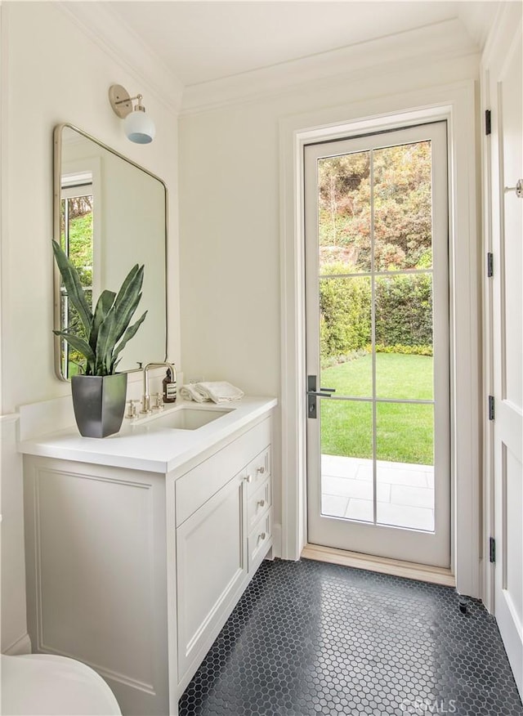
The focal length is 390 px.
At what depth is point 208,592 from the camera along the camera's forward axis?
4.50 ft

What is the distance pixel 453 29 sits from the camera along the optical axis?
1.67m

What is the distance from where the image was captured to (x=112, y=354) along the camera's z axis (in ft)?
4.69

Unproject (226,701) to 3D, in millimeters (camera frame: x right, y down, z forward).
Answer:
(-113, 1118, 1254)

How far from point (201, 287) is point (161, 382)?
58 cm

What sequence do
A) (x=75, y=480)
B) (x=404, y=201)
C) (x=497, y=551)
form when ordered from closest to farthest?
(x=75, y=480) → (x=497, y=551) → (x=404, y=201)

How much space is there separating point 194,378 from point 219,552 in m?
1.00

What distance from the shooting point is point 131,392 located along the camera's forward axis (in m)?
1.85

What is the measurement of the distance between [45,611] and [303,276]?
1.81m

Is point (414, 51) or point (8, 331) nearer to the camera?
point (8, 331)

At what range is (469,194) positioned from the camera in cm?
170

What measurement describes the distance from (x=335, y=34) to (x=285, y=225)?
2.78 ft

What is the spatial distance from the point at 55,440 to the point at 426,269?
1.79 meters

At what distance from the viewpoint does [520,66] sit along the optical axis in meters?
1.23

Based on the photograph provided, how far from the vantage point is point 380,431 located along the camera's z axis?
6.60 feet

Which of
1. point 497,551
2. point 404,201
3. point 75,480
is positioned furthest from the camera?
point 404,201

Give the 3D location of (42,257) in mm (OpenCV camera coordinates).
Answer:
(-796, -366, 1398)

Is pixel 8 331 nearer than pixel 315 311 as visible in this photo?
Yes

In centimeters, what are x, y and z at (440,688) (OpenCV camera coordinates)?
(60, 111, 130)

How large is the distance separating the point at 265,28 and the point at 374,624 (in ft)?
8.51

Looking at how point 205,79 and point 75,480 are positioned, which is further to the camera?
point 205,79

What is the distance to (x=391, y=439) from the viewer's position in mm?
2002

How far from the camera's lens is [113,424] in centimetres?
139
